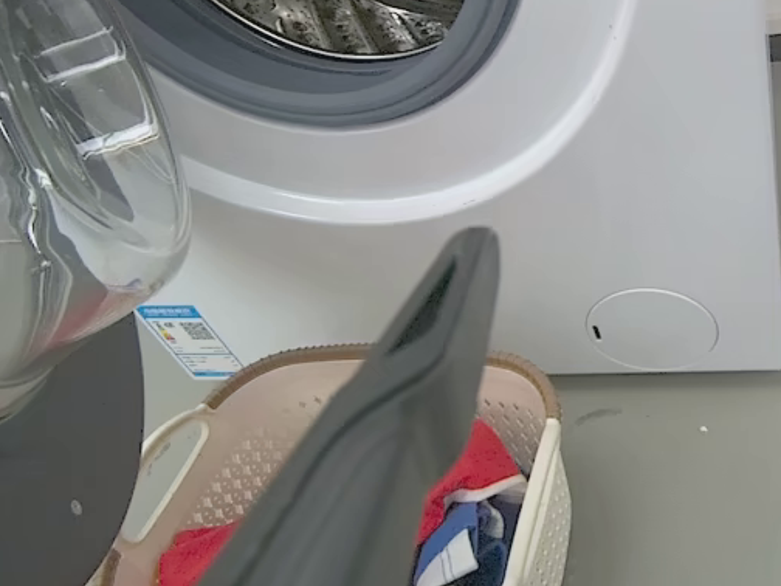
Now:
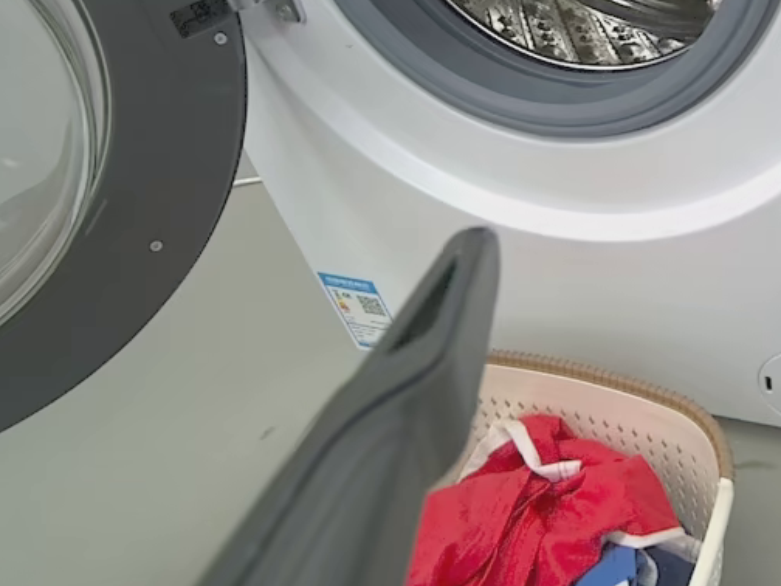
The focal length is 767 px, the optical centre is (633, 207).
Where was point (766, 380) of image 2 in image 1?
[593, 329]
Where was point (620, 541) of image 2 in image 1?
[462, 499]
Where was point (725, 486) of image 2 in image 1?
[552, 424]
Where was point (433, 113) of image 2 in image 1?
[221, 120]
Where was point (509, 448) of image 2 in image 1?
hidden
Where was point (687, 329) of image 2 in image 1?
[511, 294]
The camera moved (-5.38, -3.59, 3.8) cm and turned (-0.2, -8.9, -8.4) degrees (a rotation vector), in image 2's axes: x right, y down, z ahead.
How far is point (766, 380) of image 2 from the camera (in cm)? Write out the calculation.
In image 1: (593, 329)
Lens distortion: small
With the camera's turn undone = (593, 329) rotated by (0.2, 8.9, 8.4) degrees = (695, 328)
Disparity in x = 695 − 766 = -71 px
Pixels from centre = 695 − 633 = 62 px
Depth = (focal length × move right − pixels from centre × move ahead) / disparity = (767 × (-5.38) − 62 × 3.8) / (-71) = (-4126.46 − 235.6) / (-71) = -4362.06 / (-71) = 61.4 cm
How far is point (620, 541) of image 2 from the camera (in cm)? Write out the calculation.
In image 1: (462, 499)
Lens distortion: small
With the camera's turn undone = (462, 499) rotated by (0.2, 8.9, 8.4) degrees = (544, 470)
Disparity in x = 544 − 620 = -76 px
Pixels from centre = 544 − 633 = -89 px
Depth = (focal length × move right − pixels from centre × move ahead) / disparity = (767 × (-5.38) − (-89) × 3.8) / (-76) = (-4126.46 − (-338.2)) / (-76) = -3788.26 / (-76) = 49.8 cm
